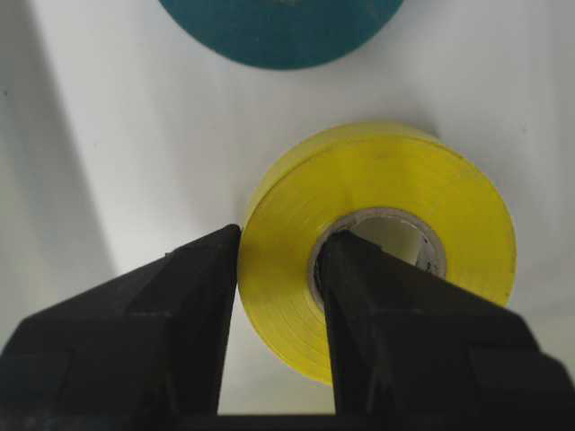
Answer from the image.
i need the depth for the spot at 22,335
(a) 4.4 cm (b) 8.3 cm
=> (b) 8.3 cm
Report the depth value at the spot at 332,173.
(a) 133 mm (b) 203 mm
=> (a) 133 mm
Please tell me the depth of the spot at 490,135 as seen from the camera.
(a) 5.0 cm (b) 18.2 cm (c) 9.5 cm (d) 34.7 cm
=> (b) 18.2 cm
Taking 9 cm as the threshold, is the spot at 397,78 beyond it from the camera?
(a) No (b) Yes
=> (b) Yes
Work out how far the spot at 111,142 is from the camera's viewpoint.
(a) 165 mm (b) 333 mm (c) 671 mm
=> (a) 165 mm
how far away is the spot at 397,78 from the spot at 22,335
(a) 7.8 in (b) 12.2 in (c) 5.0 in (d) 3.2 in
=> (c) 5.0 in
